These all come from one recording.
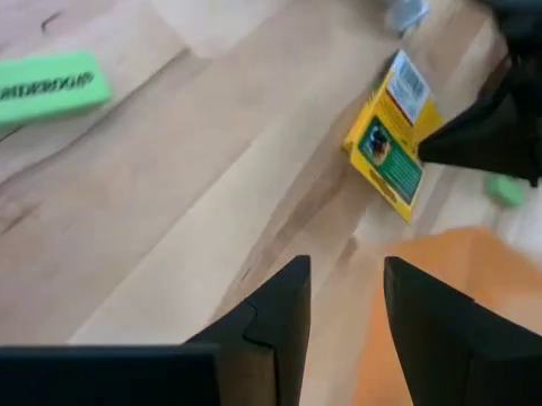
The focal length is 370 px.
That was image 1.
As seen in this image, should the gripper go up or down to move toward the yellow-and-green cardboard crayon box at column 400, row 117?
up
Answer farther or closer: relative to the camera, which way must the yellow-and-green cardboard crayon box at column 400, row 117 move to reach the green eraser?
closer
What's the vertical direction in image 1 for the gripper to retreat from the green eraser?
down
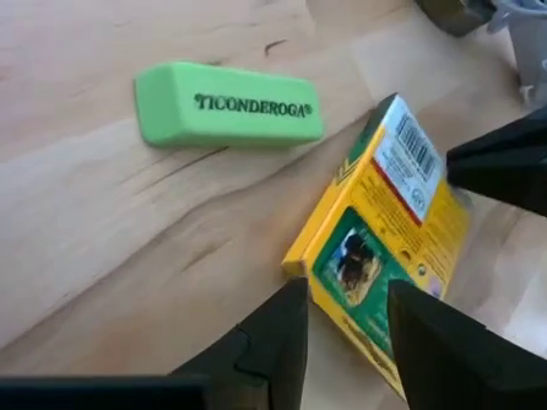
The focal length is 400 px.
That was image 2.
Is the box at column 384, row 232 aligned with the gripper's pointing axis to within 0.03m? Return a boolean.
True
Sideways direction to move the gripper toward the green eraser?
left
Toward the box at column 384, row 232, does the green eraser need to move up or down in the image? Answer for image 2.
down
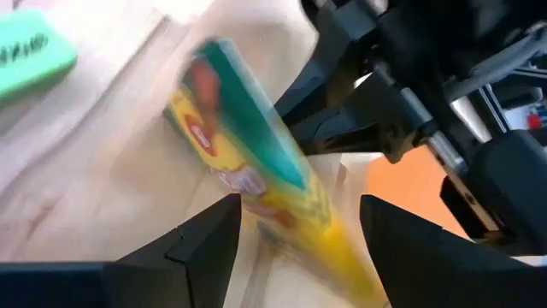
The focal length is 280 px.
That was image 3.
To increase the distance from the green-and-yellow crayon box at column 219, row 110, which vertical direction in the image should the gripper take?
down
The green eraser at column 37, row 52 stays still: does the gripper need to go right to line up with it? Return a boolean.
False
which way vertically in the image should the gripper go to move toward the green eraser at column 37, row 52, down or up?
up
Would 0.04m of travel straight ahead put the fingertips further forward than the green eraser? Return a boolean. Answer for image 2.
True
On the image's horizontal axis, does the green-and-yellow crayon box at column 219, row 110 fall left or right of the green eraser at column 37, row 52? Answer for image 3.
right
